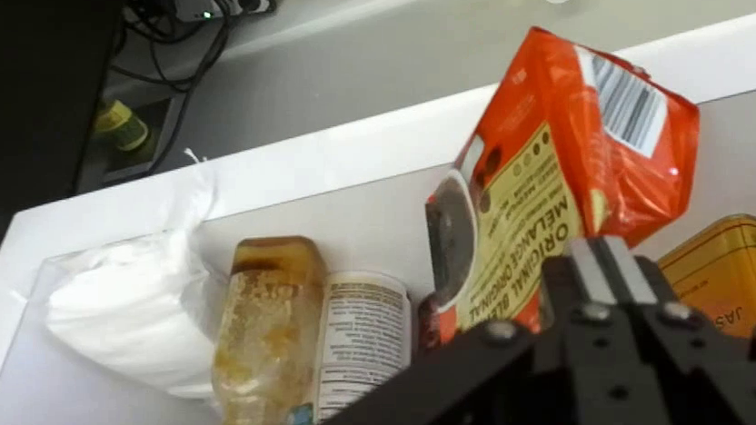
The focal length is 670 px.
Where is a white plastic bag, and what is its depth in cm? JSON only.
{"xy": [135, 299], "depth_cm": 32.1}
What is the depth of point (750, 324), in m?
0.29
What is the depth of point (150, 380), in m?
0.38
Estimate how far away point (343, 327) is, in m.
0.34
